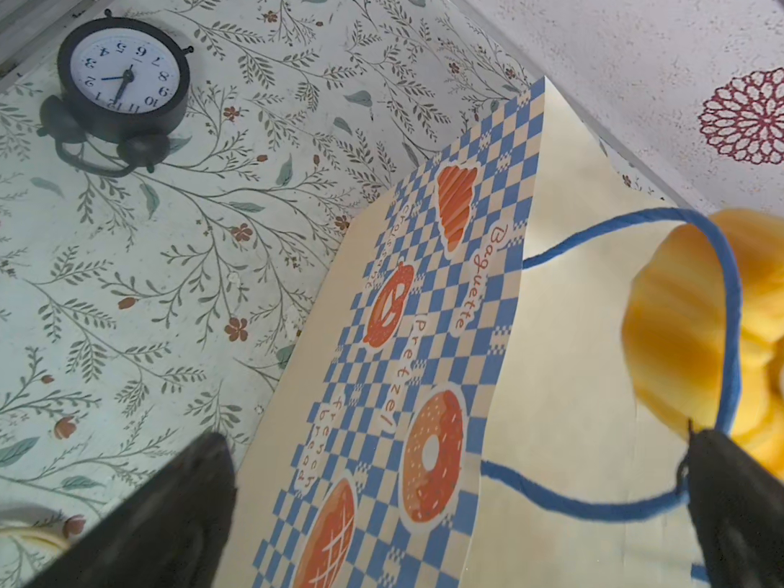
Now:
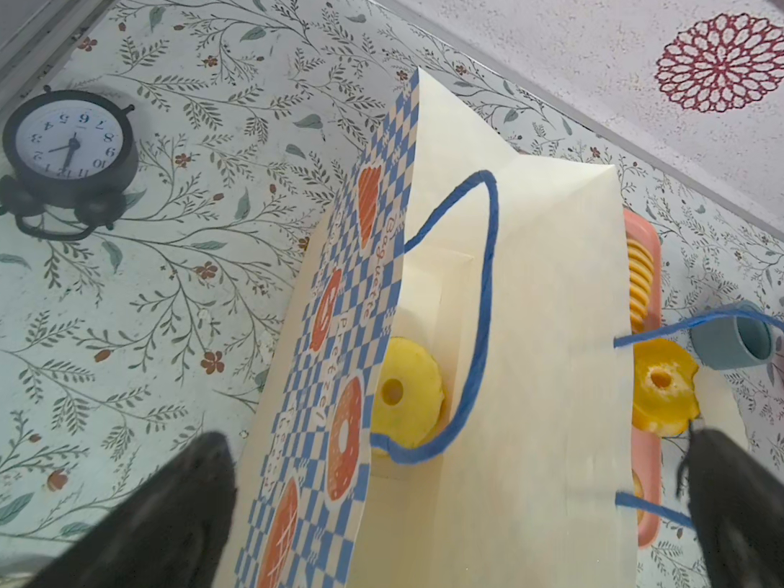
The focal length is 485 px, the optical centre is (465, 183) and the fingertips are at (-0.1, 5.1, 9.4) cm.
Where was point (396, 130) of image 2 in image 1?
[504, 136]
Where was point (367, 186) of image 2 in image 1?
[453, 185]
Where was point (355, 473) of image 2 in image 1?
[453, 498]
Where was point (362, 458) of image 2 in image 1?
[464, 485]
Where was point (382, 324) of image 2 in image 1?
[490, 341]
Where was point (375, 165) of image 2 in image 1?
[467, 166]
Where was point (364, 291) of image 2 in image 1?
[455, 298]
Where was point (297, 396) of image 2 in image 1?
[347, 390]
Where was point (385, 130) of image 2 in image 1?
[483, 132]
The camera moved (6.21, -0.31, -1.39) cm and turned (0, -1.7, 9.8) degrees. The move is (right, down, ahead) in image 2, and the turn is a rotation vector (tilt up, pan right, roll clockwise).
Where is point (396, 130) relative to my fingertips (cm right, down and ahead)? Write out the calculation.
In image 1: (504, 136)
Lens distortion: small
Corrected for the turn = (504, 136) rotated by (0, 1.7, -9.8) degrees = (510, 129)
Disparity in x = 510 − 396 = 114 px
Pixels from centre = 510 − 465 = 45 px
Depth = (focal length × move right − pixels from centre × move ahead) ÷ disparity = (485 × 6.21 − 45 × (-1.39)) ÷ 114 = (3011.85 − (-62.55)) ÷ 114 = 3074.4 ÷ 114 = 27.0 cm
Right of the camera ≈ -3.8 cm
Down from the camera ≈ -2.7 cm
Offset = (right, down, depth) − fingertips = (-3.8, -2.7, 27.0) − (-0.1, 5.1, 9.4) = (-3.7, -7.8, 17.6) cm
Would closing now pinch that exact spot? no
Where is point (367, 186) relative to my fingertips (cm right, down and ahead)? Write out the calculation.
In image 1: (453, 185)
Lens distortion: small
Corrected for the turn = (453, 185) rotated by (0, 1.7, -9.8) degrees = (468, 186)
Disparity in x = 468 − 367 = 101 px
Pixels from centre = 468 − 465 = 3 px
Depth = (focal length × move right − pixels from centre × move ahead) ÷ disparity = (485 × 6.21 − 3 × (-1.39)) ÷ 101 = (3011.85 − (-4.17)) ÷ 101 = 3016.02 ÷ 101 = 29.9 cm
Right of the camera = (x − centre x) × depth ÷ focal length = (367 − 465) × 29.9 ÷ 485 = -6.0 cm
Down from the camera = (y − centre y) × depth ÷ focal length = (186 − 183) × 29.9 ÷ 485 = 0.2 cm
Offset = (right, down, depth) − fingertips = (-6.0, 0.2, 29.9) − (-0.1, 5.1, 9.4) = (-5.9, -4.9, 20.5) cm
Would closing now pinch that exact spot? no
